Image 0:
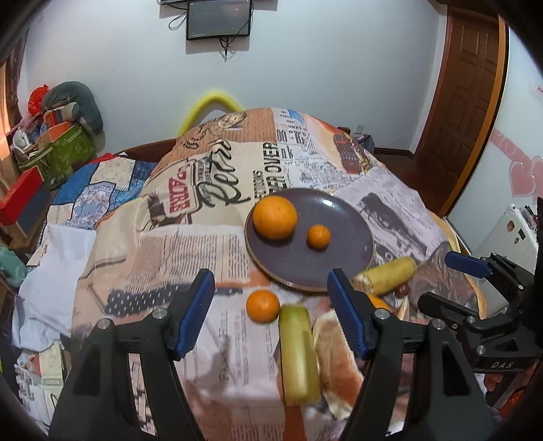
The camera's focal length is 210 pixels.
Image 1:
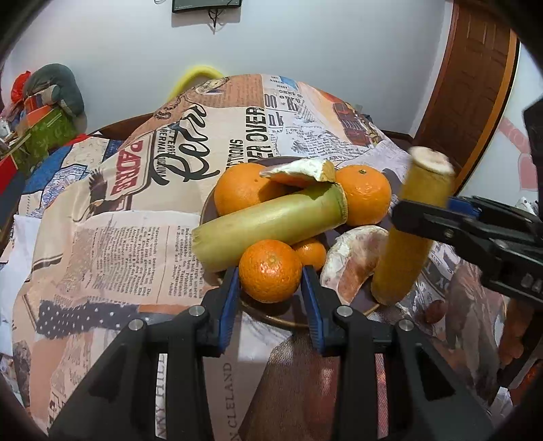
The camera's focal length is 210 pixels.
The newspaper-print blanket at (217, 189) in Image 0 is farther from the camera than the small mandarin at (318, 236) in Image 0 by 4in.
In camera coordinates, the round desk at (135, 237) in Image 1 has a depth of 6in.
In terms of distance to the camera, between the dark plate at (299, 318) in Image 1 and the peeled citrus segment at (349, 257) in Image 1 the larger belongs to the peeled citrus segment.
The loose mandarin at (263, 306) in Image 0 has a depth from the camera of 8in.
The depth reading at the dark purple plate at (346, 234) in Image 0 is 12in.
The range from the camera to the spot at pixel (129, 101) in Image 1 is 38in.
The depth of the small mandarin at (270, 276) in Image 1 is 4in.
